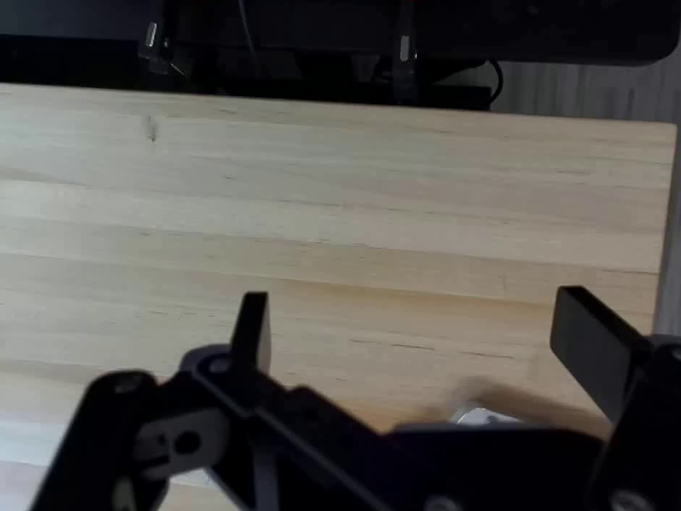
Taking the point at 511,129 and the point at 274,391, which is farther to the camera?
the point at 511,129

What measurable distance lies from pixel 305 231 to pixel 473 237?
14.7cm

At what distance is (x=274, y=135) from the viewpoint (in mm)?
466

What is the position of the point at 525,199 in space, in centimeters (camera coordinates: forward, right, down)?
(45.7, 15.7, -4.8)

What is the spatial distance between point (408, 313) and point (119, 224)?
277 mm

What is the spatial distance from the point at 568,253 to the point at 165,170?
0.361 meters

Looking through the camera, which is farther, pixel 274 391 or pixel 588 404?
pixel 588 404

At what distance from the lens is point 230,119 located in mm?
467

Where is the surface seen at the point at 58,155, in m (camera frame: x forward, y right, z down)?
(0.480, -0.264, -0.094)

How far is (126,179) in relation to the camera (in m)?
0.478

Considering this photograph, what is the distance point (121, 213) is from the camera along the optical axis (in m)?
0.480

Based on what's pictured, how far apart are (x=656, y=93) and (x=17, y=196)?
3.956 feet

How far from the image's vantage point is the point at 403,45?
1.534ft

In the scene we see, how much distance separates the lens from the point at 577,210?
0.456m

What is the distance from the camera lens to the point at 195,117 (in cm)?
46.9

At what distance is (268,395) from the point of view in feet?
0.324

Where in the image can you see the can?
(484, 417)
